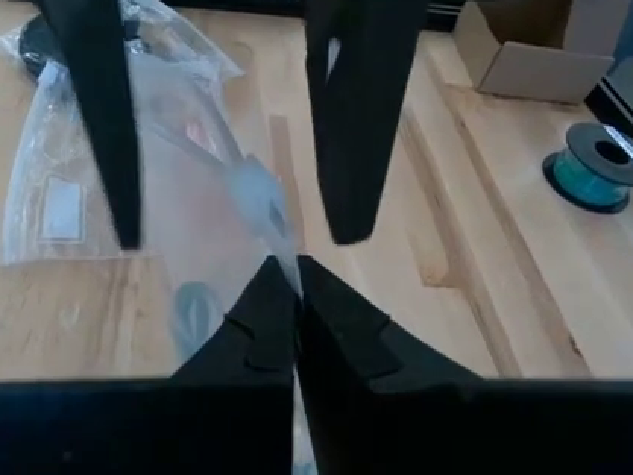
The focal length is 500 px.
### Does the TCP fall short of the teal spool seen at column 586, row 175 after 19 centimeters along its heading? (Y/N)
Y

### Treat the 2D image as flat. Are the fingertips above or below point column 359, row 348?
The fingertips appear above point column 359, row 348 in the 2D image.

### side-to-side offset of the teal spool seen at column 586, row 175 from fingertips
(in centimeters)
To line the gripper up with the teal spool seen at column 586, row 175, it needs to move 24.1 centimeters to the right.

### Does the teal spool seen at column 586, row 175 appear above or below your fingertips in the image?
The teal spool seen at column 586, row 175 appears above the fingertips in the image.

